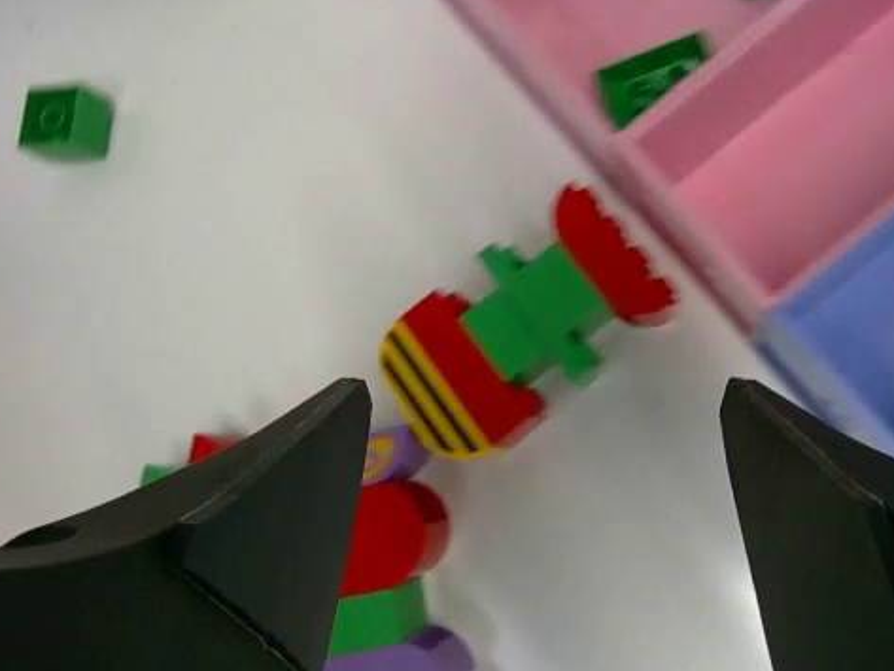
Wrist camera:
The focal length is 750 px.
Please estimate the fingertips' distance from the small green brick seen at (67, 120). approximately 330mm
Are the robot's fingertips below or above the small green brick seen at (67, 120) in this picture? below
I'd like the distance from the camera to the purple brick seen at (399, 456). approximately 281mm
